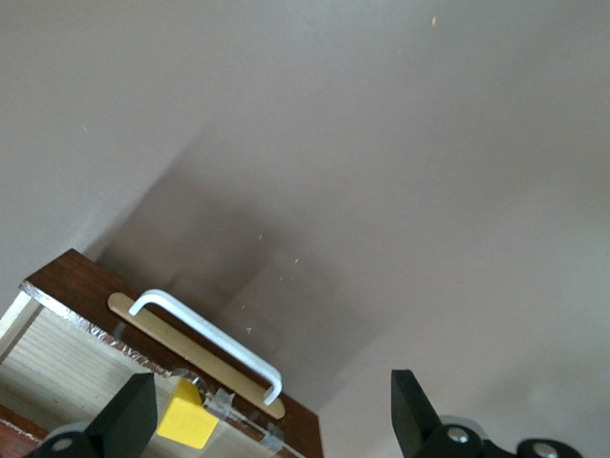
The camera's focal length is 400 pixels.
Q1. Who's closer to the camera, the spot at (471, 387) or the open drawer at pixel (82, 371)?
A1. The open drawer at pixel (82, 371).

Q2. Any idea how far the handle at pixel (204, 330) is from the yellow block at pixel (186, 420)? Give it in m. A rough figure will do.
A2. About 0.09 meters.

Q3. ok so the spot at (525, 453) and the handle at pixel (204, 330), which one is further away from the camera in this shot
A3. The handle at pixel (204, 330).

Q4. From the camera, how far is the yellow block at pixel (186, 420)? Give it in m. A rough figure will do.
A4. About 0.37 meters.

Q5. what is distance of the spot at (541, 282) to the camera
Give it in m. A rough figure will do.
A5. About 0.53 meters.

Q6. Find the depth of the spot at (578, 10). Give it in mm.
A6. About 427 millimeters.

